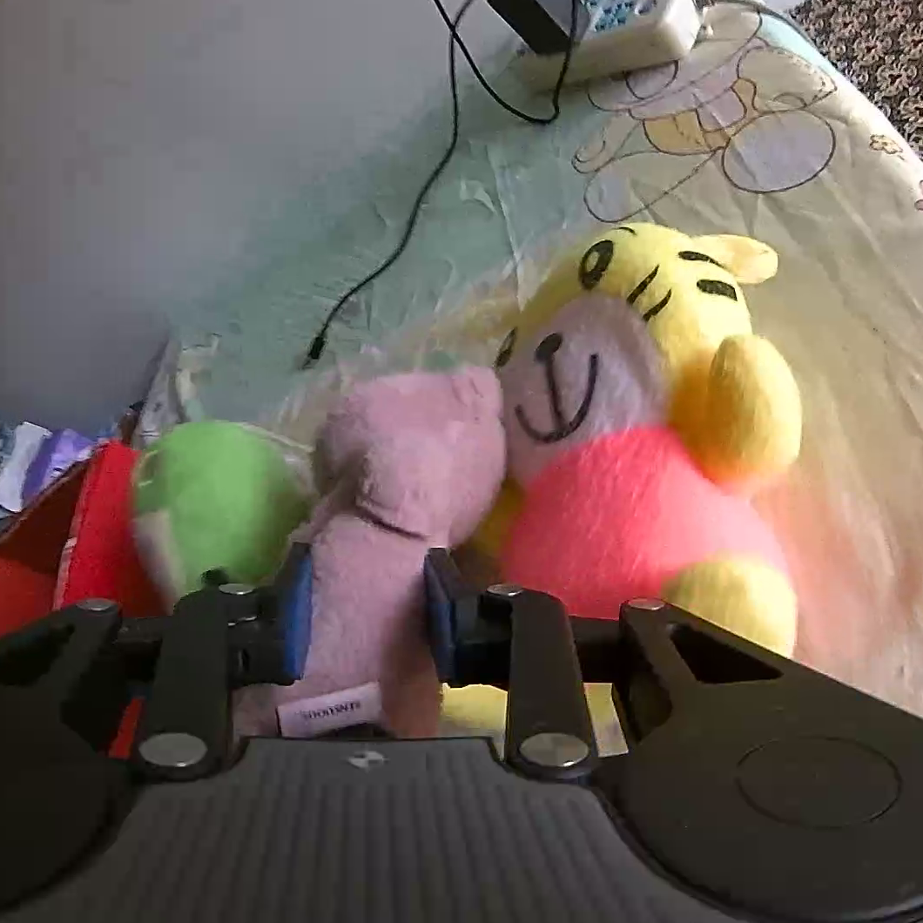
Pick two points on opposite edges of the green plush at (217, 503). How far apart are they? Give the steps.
Real size ≈ 7.2 cm
Opposite edges: (134, 526), (300, 481)
Size in the image = √((300 - 134)² + (526 - 481)²) = 172 px
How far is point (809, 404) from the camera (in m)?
0.204
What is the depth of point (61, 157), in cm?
66.3
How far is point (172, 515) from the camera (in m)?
0.243
